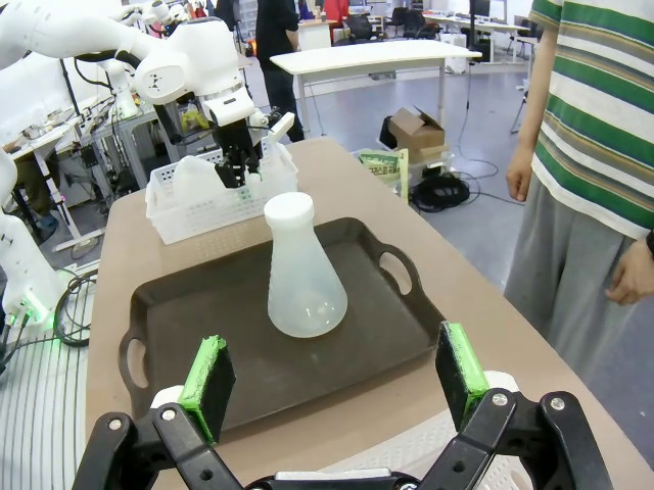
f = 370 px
1. Of the two, pixel (235, 434) and pixel (594, 457), which is closest to the camera?
(A) pixel (235, 434)
(B) pixel (594, 457)
(B)
2. What's the depth of pixel (61, 312) in this frame?
(A) 0.4 metres
(B) 0.7 metres
(B)
3. How distant is pixel (594, 457) from pixel (61, 312)?
(A) 2.1 metres
(B) 1.4 metres
(C) 1.0 metres
(C)
4. depth from camera for pixel (518, 39)
(A) 1.8 metres
(B) 3.1 metres
(C) 1.1 metres
(D) 5.2 metres
(D)
5. Need depth of pixel (344, 96) from the camera.
(A) 2.4 metres
(B) 4.2 metres
(C) 1.3 metres
(B)
6. What's the depth to pixel (63, 233)?
(A) 2.4 metres
(B) 4.8 metres
(A)
7. How far into the scene is pixel (500, 231), counting from the camera?
(A) 2.0 metres
(B) 3.5 metres
(A)
8. If I drew a straight line from pixel (63, 233) to pixel (500, 231), how long would it be?
(A) 3.2 metres
(B) 1.6 metres
(C) 0.8 metres
(A)
